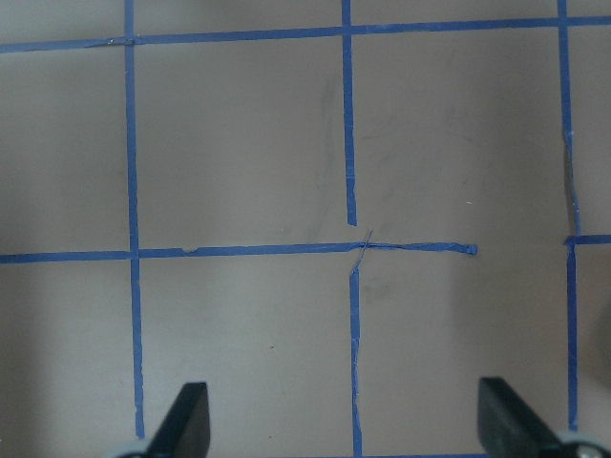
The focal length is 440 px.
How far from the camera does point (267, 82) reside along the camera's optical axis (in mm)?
492

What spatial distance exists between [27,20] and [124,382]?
1.389 ft

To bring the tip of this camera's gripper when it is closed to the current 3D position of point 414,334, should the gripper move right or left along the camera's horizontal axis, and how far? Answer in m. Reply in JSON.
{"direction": "right", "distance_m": 0.107}

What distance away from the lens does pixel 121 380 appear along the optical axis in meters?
0.498

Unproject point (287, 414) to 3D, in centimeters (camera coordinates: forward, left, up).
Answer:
(49.3, 2.1, -20.5)

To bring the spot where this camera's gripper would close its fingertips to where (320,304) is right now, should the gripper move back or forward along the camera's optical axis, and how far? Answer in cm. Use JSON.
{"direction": "forward", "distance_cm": 33.1}

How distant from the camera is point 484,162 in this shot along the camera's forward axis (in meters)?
0.486

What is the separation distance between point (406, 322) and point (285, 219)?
0.174 m

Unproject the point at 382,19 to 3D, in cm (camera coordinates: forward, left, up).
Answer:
(48.8, -8.3, 23.3)

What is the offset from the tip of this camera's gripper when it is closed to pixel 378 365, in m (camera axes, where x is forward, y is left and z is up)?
(0.330, -0.067, -0.092)

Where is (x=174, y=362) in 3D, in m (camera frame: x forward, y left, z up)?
(0.496, 0.148, -0.147)

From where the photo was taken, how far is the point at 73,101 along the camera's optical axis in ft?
1.632

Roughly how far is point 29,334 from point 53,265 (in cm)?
8.4

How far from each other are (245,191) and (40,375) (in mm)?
313

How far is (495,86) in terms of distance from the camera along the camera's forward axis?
19.11 inches

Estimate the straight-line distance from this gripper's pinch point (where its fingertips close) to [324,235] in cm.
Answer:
33.5

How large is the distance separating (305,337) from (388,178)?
0.198 meters

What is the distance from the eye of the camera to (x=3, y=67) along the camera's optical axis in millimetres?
499

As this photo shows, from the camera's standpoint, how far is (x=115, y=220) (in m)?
0.497

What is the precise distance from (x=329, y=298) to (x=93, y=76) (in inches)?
14.30

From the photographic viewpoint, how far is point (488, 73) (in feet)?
1.593

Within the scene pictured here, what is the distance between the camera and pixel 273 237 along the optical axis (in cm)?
49.3
